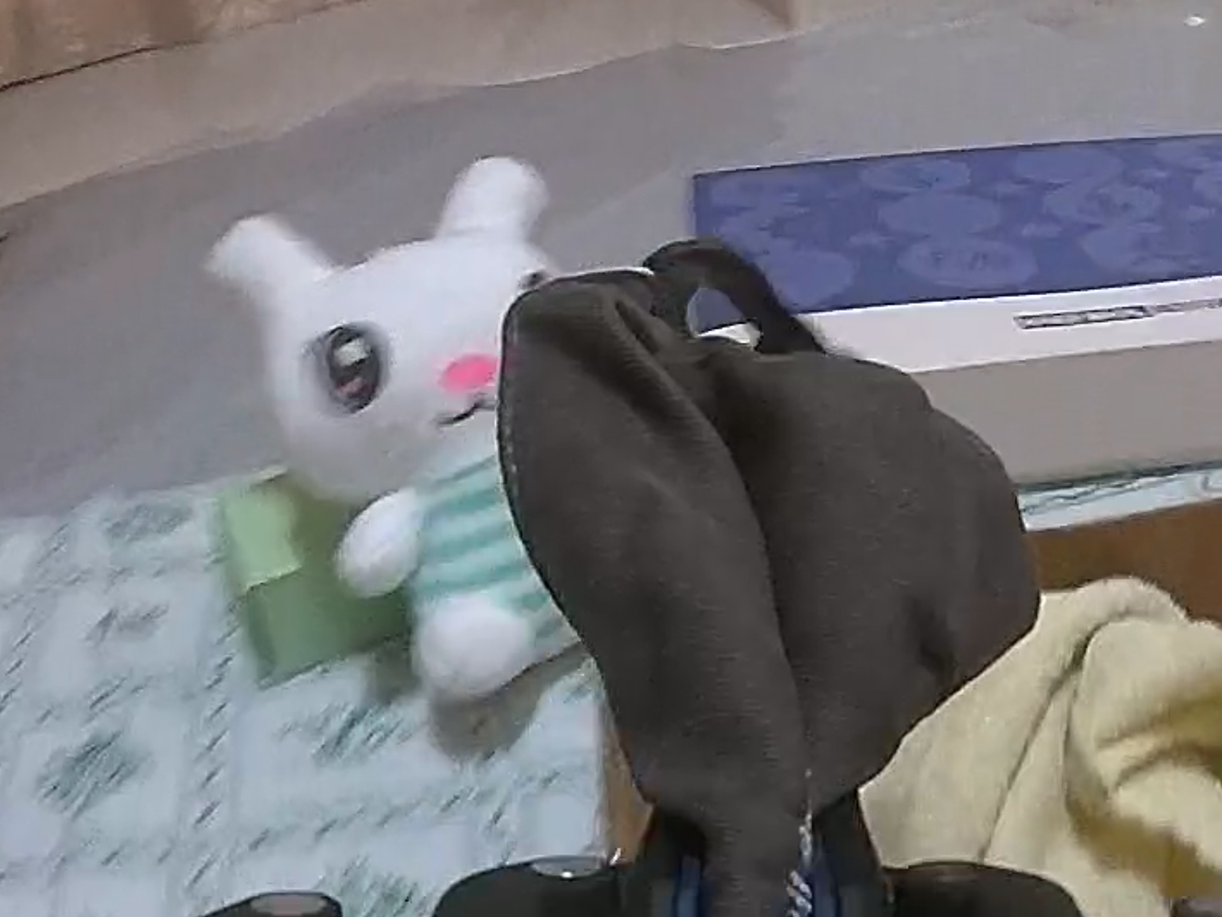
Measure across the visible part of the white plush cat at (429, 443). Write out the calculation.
Real size ≈ 15.5 cm
Endpoints: (382, 251), (492, 692)
Size in the image = √((492 - 382)² + (692 - 251)²) = 455 px
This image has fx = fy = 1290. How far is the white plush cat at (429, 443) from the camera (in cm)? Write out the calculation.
Distance from the camera = focal length · real size / size in the image = 1290 · 15.5 / 455 = 43.9 cm
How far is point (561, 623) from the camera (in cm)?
43.1
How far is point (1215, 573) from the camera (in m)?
0.407
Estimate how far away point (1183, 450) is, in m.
0.516
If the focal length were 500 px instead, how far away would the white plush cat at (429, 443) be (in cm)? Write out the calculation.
Distance from the camera = focal length · real size / size in the image = 500 · 15.5 / 455 = 17.0 cm
